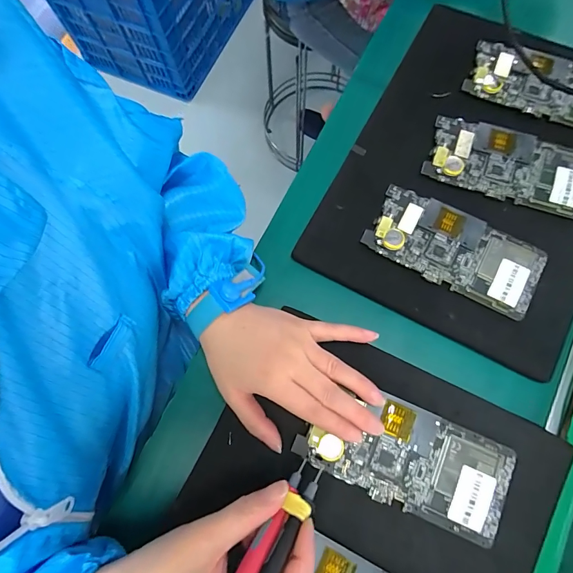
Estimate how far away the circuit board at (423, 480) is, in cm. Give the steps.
Endpoints: (327, 468), (494, 541)
Physical span ≈ 13.8 cm
Span in pixels = √((494 - 327)² + (541 - 468)²) = 182 px
Focal length ≈ 370 px
Depth = focal length × physical span / span in pixels = 370 × 13.8 / 182 = 28.1 cm
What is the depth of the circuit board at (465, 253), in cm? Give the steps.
Endpoints: (377, 217), (536, 288)
Physical span ≈ 16.0 cm
Span in pixels = √((536 - 377)² + (288 - 217)²) = 174 px
Depth = focal length × physical span / span in pixels = 370 × 16.0 / 174 = 34.0 cm
